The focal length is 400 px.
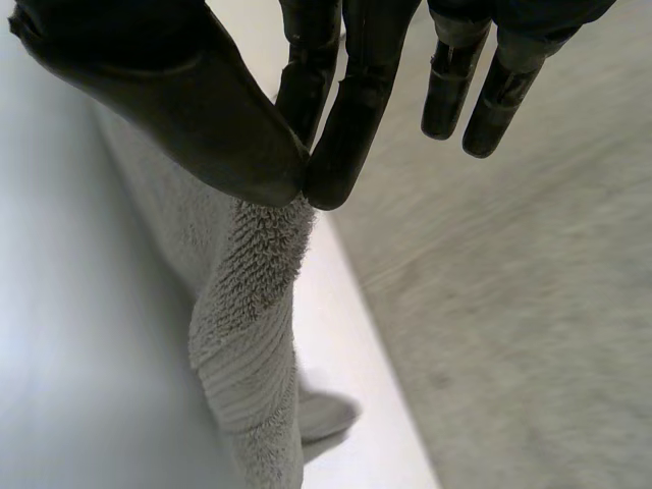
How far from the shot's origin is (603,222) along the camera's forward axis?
0.567m

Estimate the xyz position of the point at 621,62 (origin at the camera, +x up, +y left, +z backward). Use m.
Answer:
(0.273, -0.457, -0.607)

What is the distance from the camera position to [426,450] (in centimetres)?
62.0

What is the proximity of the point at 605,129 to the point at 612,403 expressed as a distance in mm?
390

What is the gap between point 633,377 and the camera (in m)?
0.506

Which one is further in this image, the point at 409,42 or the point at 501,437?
the point at 409,42

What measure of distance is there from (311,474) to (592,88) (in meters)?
0.681

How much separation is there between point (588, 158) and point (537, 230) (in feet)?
0.428

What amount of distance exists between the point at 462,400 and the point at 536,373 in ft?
0.380

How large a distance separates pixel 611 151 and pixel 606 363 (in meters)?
0.304

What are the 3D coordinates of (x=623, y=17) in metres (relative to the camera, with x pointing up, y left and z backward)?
(0.349, -0.471, -0.623)

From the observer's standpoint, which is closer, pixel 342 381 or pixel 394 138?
pixel 342 381

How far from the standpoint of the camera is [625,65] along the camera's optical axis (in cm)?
60.4

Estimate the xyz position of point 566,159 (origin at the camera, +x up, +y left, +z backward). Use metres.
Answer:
(0.127, -0.378, -0.616)

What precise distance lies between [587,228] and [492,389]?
0.896 ft

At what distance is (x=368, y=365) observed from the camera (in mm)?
632

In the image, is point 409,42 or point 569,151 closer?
point 569,151

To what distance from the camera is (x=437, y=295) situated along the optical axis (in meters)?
0.677

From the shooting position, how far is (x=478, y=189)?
0.684m

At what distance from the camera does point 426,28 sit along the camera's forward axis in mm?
834

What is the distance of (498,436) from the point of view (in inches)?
22.54
